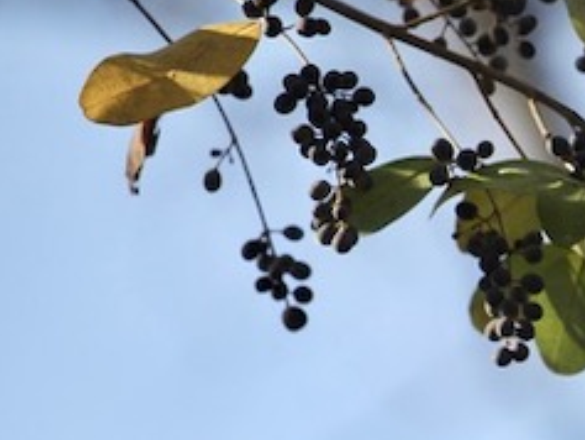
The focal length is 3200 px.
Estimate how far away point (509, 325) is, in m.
0.908
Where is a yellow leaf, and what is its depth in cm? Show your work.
Position in the image: (169, 75)
Opposite edges: (80, 107), (257, 38)
Size in pixels = sqrt((257 - 80)^2 + (107 - 38)^2) = 190 px
Actual size ≈ 5.3 cm
Depth = focal length * actual size / size in pixels = 3200 * 5.3 / 190 = 89.3 cm
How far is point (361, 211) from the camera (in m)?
0.901
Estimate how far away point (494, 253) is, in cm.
89.5
